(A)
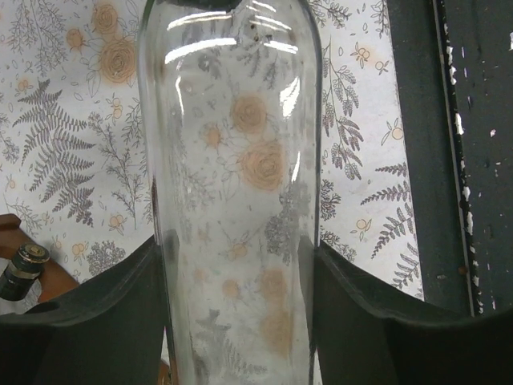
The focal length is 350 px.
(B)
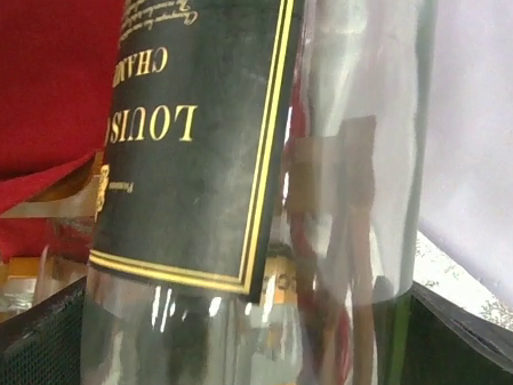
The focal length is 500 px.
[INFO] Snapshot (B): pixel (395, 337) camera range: 12.3cm
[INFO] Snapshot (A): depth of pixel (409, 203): 26.1cm
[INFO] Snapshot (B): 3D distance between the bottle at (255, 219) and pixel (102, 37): 20.8cm
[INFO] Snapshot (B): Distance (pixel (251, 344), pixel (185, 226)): 3.0cm
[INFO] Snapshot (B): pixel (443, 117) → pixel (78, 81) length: 26.8cm
